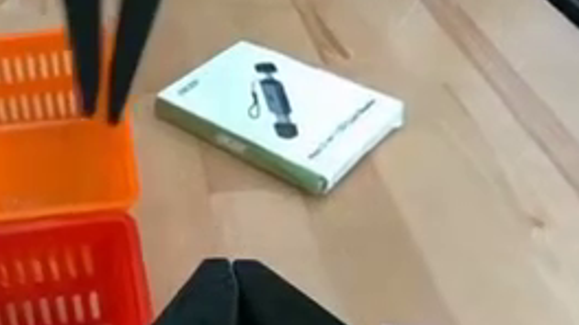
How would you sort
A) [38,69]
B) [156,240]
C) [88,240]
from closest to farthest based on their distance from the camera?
[88,240] < [156,240] < [38,69]

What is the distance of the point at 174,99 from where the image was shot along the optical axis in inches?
16.16

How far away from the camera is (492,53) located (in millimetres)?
504

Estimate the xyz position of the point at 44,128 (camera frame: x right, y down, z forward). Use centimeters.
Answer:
(-14.5, -2.0, 40.4)

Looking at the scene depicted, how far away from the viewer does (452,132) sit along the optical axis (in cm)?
43.1

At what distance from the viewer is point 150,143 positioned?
402mm

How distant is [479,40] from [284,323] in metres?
0.463

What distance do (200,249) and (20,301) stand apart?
9.3 centimetres

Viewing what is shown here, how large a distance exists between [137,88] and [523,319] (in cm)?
25.3

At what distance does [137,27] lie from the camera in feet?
0.634

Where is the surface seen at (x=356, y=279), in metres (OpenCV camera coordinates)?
(0.028, 0.054, 0.335)

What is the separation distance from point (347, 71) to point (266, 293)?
0.392 meters

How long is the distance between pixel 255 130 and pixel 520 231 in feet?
0.461

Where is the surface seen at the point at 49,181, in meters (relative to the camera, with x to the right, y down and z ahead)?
(-0.130, 0.010, 0.369)

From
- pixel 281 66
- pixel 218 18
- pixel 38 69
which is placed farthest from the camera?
pixel 218 18

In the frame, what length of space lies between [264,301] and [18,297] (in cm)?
22.2

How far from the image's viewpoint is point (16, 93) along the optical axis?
1.284ft

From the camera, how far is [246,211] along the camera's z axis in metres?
0.364

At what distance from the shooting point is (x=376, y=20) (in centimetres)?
53.1

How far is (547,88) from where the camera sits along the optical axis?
1.556 feet

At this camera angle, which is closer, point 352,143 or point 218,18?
point 352,143

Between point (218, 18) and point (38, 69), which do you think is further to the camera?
point (218, 18)
